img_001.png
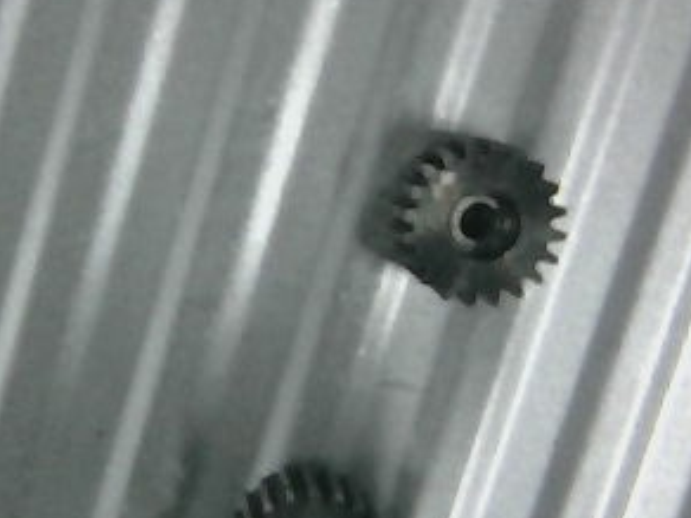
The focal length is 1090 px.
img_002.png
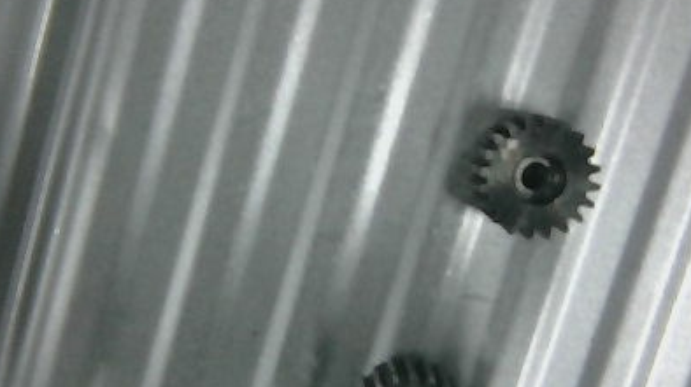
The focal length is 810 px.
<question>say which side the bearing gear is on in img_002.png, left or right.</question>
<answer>right</answer>
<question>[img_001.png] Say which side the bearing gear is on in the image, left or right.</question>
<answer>right</answer>
